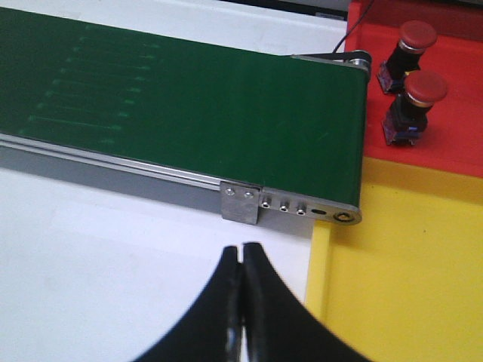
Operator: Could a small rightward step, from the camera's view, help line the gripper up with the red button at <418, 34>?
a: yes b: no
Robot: a
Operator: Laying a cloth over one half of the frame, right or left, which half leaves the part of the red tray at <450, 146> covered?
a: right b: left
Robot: a
